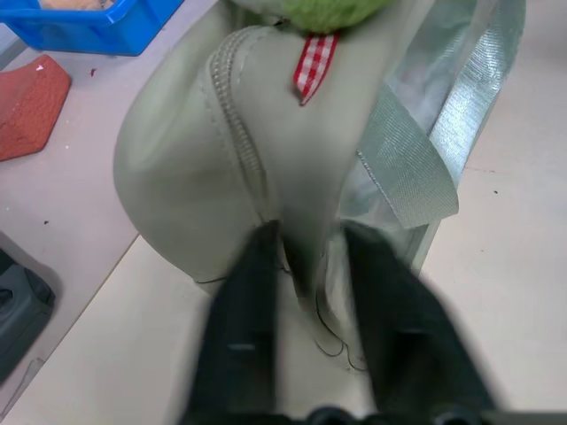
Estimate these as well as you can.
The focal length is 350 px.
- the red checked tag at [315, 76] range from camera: 8.1 centimeters
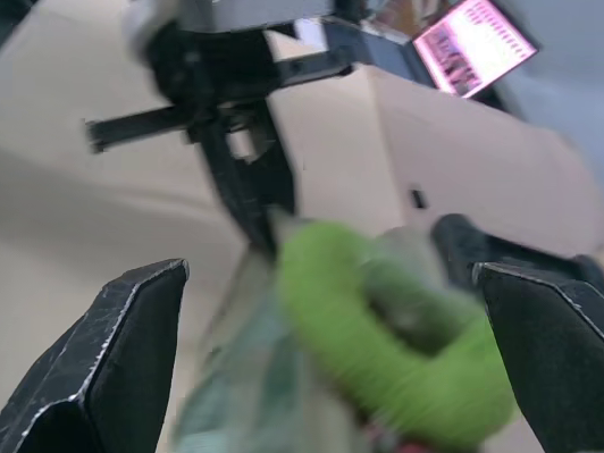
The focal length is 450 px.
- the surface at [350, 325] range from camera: 10.6 centimeters
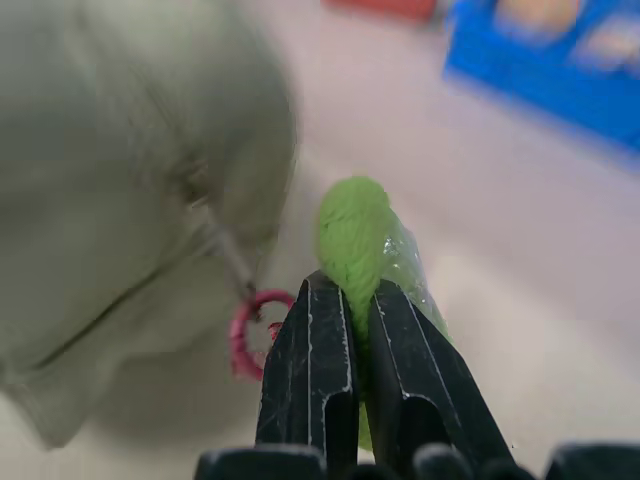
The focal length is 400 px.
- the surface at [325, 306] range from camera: 7.4 centimeters
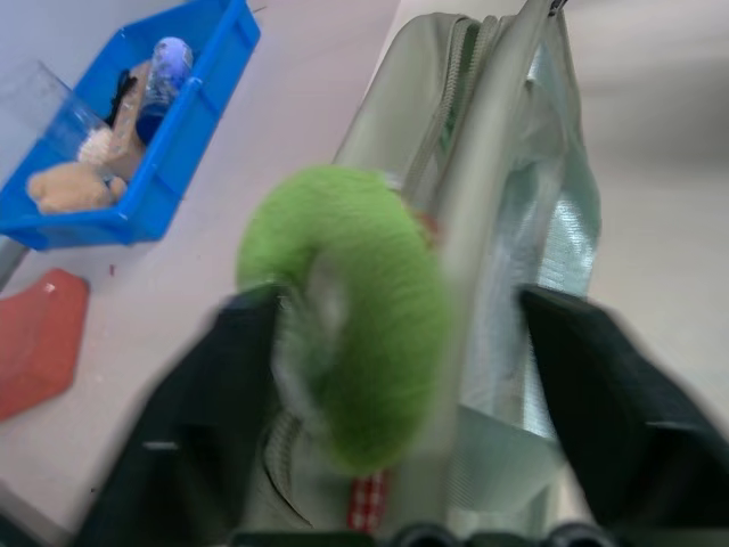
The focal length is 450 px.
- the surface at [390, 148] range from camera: 16.4 centimeters
